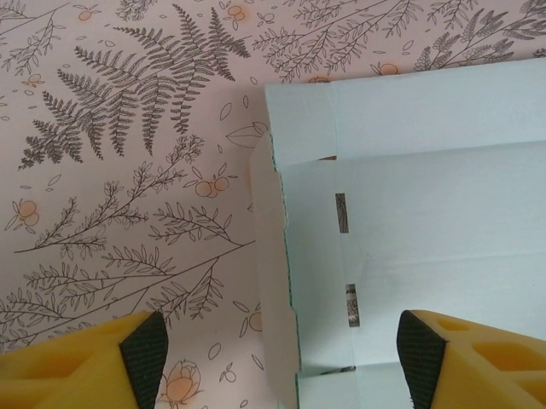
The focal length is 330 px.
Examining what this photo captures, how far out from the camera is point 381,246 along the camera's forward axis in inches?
6.71

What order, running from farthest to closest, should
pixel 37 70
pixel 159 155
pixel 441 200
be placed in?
pixel 37 70 > pixel 159 155 > pixel 441 200

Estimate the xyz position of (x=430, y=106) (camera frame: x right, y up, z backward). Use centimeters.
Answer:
(8.9, 5.6, -19.0)

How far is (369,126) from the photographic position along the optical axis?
0.621ft

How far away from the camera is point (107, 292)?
175 mm

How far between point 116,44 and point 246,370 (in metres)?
0.218

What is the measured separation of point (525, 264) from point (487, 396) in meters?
0.138

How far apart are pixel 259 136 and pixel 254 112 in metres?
0.016

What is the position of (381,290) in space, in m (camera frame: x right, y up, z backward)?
(0.052, -0.043, -0.164)

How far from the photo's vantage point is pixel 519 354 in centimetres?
6.8

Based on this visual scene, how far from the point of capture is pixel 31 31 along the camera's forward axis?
0.755ft

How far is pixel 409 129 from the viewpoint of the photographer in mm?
187

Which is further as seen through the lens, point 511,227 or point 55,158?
point 55,158

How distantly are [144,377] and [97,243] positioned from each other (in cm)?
12.5

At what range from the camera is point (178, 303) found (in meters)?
0.171

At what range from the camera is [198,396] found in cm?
15.8

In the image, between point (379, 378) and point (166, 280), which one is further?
point (166, 280)
